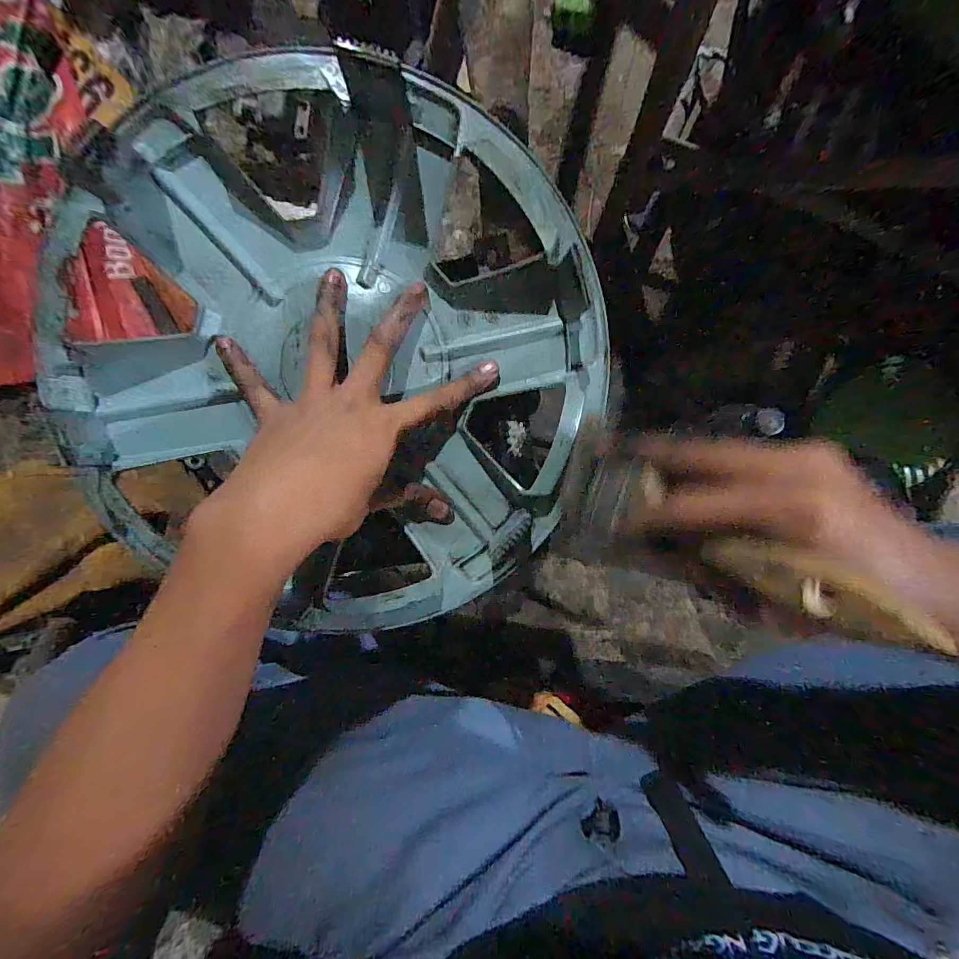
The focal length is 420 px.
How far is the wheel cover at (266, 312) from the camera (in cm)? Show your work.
Edges: (322, 49), (322, 631)
True size ≈ 38.3 cm
Apparent size = 631 − 49 = 582 px
Depth = focal length × true size / apparent size = 420 × 38.3 / 582 = 27.6 cm
